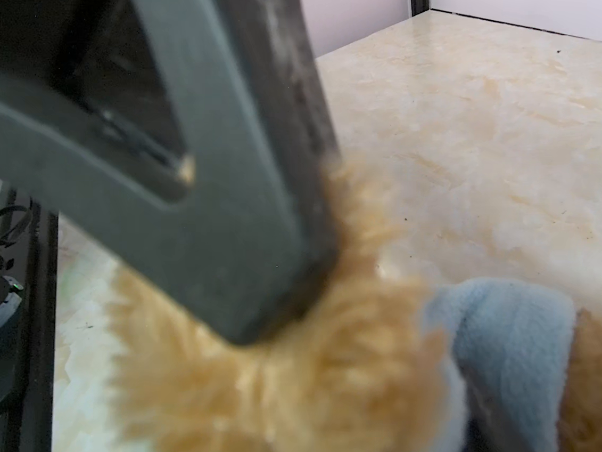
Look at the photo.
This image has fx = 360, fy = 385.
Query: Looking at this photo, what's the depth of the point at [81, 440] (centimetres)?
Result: approx. 27.0 centimetres
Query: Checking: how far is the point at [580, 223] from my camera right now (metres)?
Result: approx. 0.250 metres
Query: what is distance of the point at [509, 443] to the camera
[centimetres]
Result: approx. 6.5 centimetres
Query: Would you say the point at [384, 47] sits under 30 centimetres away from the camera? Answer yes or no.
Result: no
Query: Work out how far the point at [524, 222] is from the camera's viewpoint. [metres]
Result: approx. 0.268 metres
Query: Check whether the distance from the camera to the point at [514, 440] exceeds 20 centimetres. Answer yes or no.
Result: no
